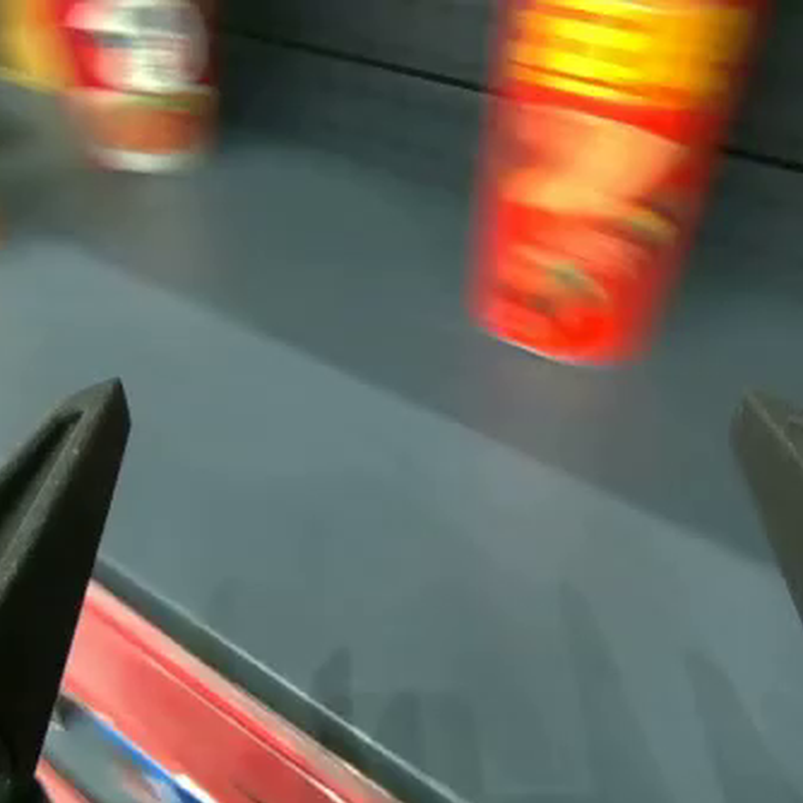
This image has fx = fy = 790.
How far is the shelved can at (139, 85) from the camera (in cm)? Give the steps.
Actual span ≈ 8.0 cm
Edges: (70, 85), (215, 85)
Span in the image = 215 − 70 = 145 px
Distance from the camera = focal length × actual span / span in the image = 790 × 8.0 / 145 = 43.6 cm
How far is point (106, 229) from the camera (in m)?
0.416
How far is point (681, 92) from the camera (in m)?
0.275
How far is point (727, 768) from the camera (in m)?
0.225
